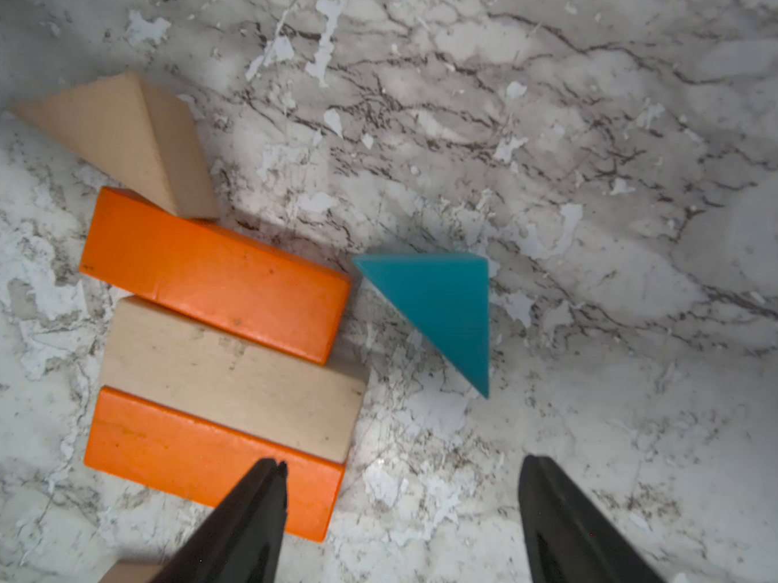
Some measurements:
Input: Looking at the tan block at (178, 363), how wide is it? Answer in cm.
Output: Close to 2.9cm.
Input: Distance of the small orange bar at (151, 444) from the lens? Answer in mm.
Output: I'd say 133mm.
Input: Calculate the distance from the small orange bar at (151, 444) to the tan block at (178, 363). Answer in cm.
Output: Looks like 2.9cm.
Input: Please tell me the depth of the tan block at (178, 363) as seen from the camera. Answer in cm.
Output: Roughly 13.1cm from the viewpoint.
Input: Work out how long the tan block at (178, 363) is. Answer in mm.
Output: 88mm.
